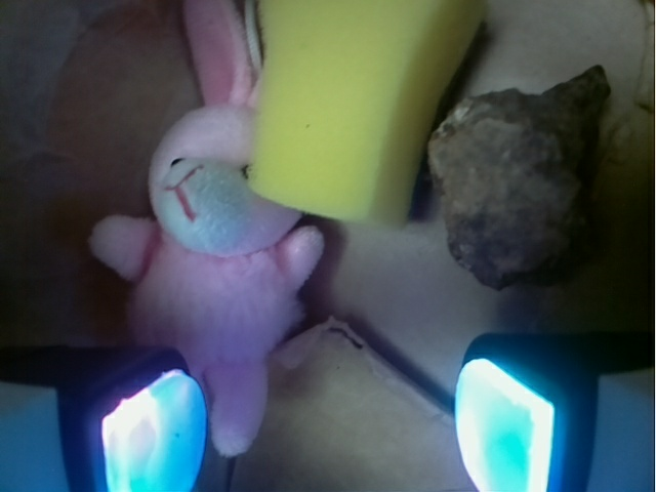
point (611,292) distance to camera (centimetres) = 6
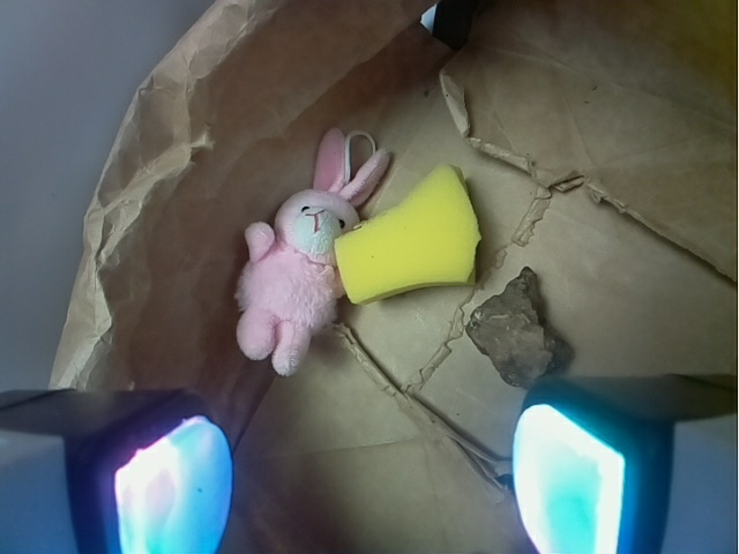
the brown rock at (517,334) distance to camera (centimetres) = 12
